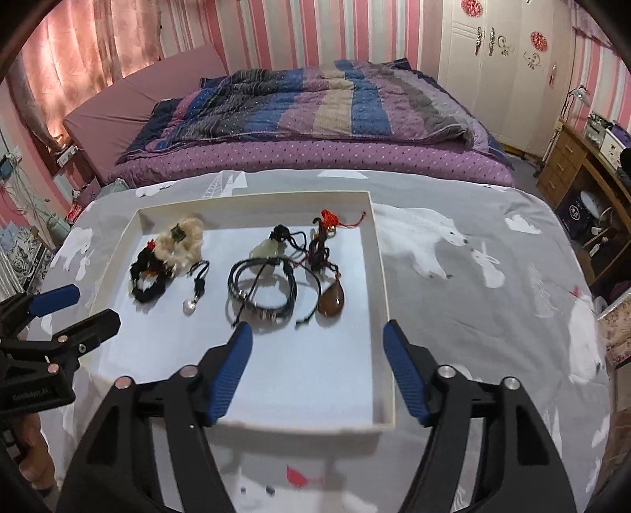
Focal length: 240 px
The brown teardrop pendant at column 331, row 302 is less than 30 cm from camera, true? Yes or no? yes
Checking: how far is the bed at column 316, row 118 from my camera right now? 93.0 cm
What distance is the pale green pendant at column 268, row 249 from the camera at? 25.4 cm
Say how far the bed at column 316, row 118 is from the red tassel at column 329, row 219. 88.2 cm
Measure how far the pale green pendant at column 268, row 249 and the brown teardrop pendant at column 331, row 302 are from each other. 8.9 cm
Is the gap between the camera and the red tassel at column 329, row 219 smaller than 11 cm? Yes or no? no
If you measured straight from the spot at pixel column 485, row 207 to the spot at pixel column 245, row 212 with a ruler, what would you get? 33.4 cm
